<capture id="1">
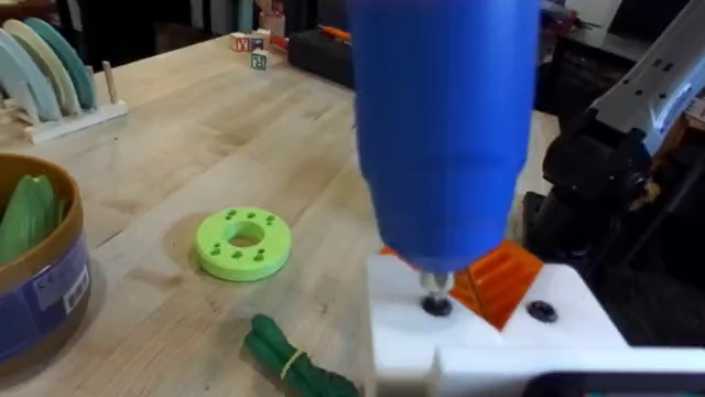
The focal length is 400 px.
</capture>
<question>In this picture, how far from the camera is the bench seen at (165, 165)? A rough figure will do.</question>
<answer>491 millimetres</answer>
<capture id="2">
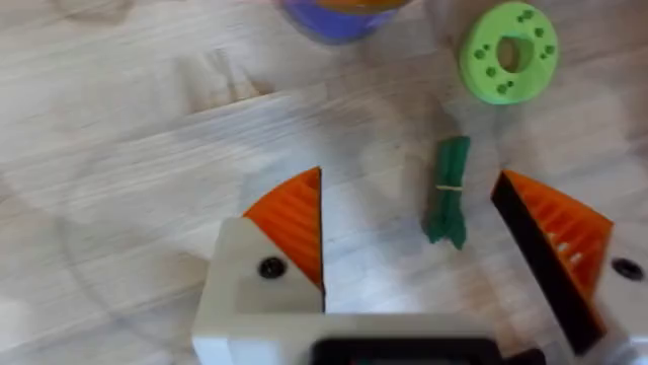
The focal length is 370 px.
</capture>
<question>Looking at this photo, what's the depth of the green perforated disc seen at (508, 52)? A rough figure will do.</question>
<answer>365 millimetres</answer>
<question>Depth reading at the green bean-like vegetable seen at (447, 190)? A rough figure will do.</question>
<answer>336 millimetres</answer>
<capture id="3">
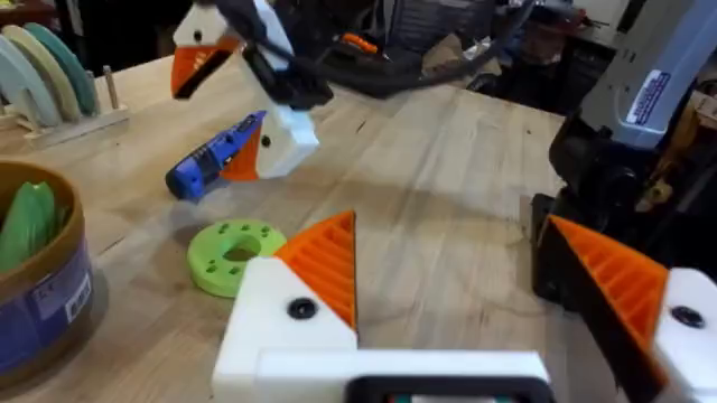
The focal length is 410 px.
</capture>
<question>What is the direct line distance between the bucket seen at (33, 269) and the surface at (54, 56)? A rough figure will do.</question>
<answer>364 millimetres</answer>
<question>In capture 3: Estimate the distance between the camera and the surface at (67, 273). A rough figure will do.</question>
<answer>258 millimetres</answer>
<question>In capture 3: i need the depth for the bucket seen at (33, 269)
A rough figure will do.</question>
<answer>230 millimetres</answer>
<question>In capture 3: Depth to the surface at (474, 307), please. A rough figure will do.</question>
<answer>389 millimetres</answer>
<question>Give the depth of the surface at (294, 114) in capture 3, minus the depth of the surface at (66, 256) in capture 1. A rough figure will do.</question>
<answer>83 millimetres</answer>
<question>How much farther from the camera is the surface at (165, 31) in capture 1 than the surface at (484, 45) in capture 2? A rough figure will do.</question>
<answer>2311 millimetres</answer>
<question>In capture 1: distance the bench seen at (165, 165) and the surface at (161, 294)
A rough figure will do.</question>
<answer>206 millimetres</answer>
